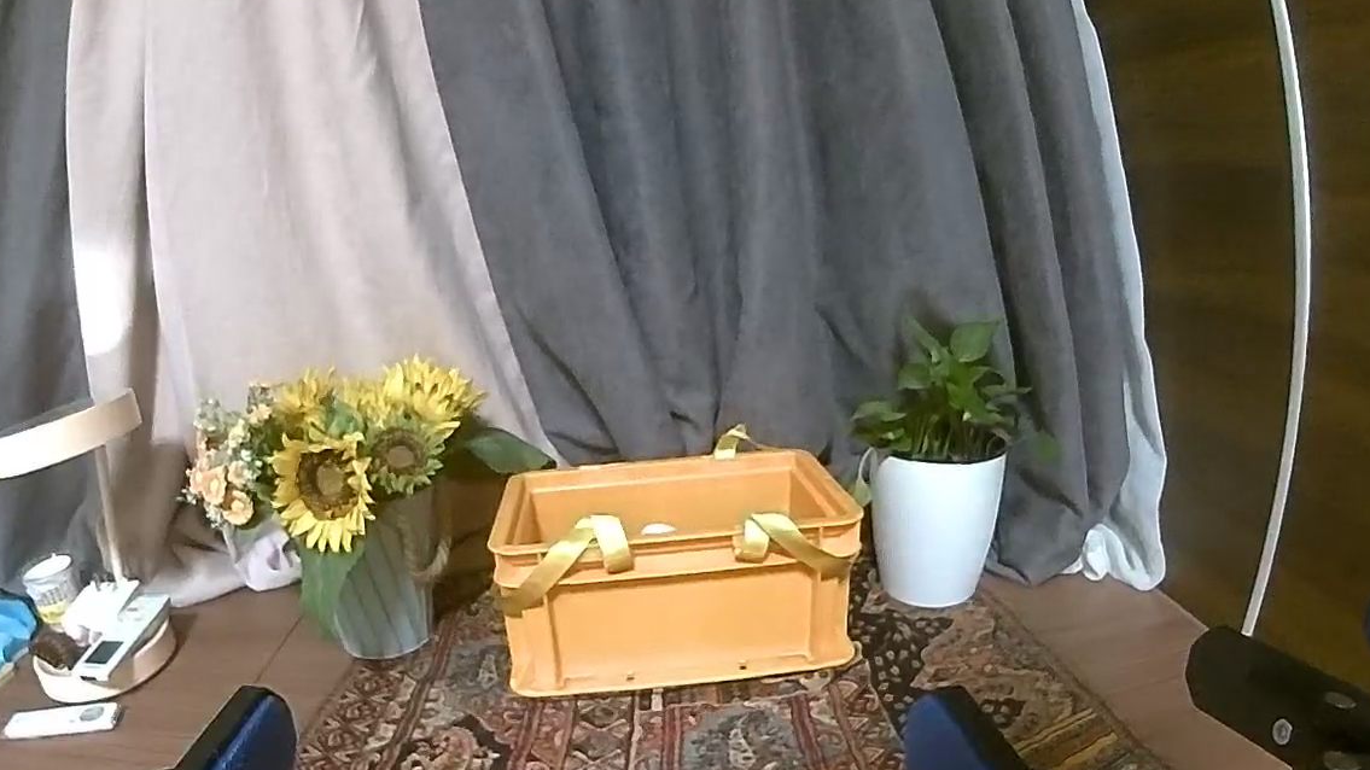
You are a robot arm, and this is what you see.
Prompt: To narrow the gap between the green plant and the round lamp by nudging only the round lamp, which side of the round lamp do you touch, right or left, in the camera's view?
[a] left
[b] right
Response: [a] left

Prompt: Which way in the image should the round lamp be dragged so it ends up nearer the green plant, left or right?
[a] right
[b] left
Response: [a] right

